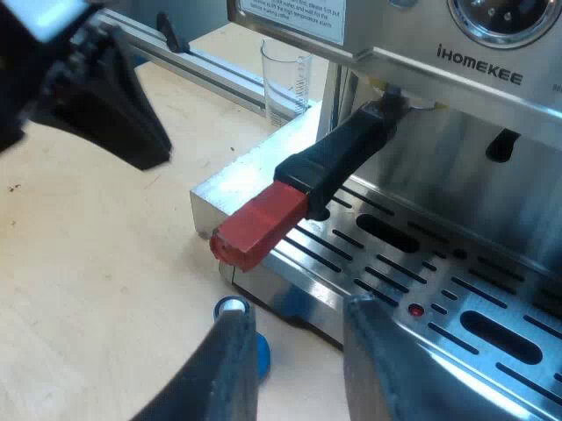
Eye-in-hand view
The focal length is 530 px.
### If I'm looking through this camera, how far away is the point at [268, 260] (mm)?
Depth: 410 mm.

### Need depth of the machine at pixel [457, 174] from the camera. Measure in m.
Roughly 0.408 m from the viewpoint.

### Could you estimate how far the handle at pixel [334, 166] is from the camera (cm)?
26.6 cm or so.

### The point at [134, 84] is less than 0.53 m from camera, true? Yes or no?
yes

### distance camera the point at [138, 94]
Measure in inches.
Depth: 11.6 in.

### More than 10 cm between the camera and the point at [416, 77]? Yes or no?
yes

